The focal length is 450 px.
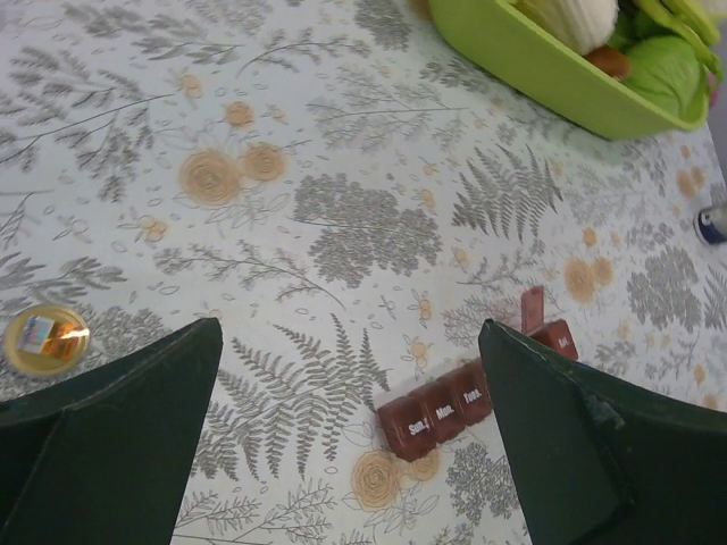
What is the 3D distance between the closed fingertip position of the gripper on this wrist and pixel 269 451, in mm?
170

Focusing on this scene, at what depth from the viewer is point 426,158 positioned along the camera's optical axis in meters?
0.390

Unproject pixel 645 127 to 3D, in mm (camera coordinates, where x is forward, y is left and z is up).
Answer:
(461, -305, 156)

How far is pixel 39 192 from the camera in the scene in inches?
10.00

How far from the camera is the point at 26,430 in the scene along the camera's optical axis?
6.3cm

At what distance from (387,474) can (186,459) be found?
0.224 metres

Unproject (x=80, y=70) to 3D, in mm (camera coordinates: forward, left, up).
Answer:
(277, 173, 130)

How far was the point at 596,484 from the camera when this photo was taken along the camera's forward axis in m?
0.079

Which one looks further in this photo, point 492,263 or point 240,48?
point 492,263

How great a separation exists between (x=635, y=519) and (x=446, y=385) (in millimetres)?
264

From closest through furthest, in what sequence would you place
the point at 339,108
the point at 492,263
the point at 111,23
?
the point at 111,23 → the point at 339,108 → the point at 492,263

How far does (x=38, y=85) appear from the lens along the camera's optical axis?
0.869 ft

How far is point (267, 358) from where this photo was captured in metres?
0.294

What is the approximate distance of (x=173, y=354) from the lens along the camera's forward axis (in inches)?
4.41

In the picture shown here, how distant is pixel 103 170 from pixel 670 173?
0.645 metres

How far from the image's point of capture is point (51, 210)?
0.837 feet

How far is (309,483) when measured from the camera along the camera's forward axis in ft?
0.949

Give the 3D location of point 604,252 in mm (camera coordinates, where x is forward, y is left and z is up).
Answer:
(478, -270, 26)

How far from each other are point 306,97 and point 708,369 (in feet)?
1.809

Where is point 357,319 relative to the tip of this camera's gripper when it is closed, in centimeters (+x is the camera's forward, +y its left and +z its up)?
(17.9, -0.3, -1.4)

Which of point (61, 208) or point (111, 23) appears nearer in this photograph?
point (61, 208)

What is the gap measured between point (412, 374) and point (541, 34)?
300 millimetres

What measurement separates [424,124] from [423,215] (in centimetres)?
8.7

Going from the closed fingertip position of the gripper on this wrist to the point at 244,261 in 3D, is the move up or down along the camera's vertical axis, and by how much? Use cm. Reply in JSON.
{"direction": "up", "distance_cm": 2.8}

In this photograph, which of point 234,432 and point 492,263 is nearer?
point 234,432

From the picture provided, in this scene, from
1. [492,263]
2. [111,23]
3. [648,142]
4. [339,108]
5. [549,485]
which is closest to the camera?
[549,485]

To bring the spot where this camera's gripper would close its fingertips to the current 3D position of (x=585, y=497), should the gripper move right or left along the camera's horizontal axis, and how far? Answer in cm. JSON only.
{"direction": "right", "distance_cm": 4.5}
